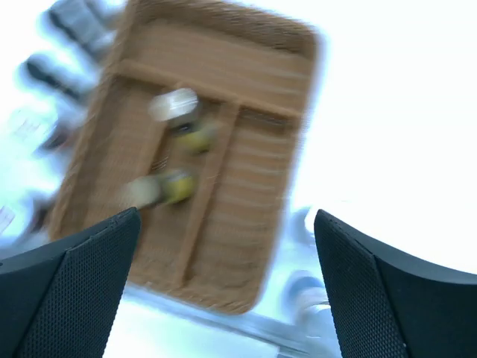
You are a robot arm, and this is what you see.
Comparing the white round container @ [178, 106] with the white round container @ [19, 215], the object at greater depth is the white round container @ [19, 215].
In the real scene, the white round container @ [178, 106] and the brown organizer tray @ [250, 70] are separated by 19.6 cm, point to point.
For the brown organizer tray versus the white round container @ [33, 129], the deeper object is the brown organizer tray.
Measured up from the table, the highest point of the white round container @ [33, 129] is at 9.3 cm.
